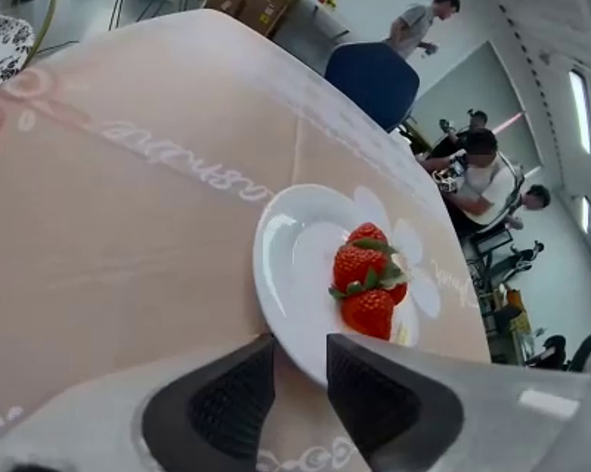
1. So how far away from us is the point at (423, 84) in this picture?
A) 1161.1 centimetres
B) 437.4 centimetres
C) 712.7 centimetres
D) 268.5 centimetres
D
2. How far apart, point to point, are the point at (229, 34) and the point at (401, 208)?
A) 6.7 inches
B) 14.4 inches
B
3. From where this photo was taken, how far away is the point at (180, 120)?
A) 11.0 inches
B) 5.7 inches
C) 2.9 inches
B
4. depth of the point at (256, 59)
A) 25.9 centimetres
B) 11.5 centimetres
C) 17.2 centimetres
A
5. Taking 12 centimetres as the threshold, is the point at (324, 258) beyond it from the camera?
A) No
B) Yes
B
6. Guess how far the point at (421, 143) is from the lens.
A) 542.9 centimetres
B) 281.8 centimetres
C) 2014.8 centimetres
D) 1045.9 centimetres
B
